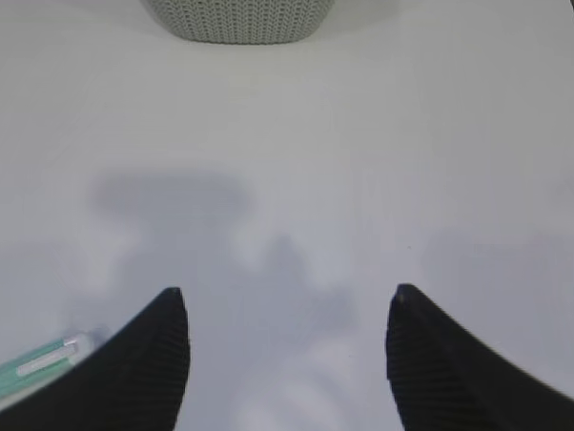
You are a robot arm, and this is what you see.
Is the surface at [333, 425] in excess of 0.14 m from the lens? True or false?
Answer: True.
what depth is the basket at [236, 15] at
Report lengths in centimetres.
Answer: 30.7 cm.
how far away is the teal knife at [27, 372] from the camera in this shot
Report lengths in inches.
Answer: 9.7 in.
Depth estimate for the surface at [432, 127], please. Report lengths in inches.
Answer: 13.1 in.
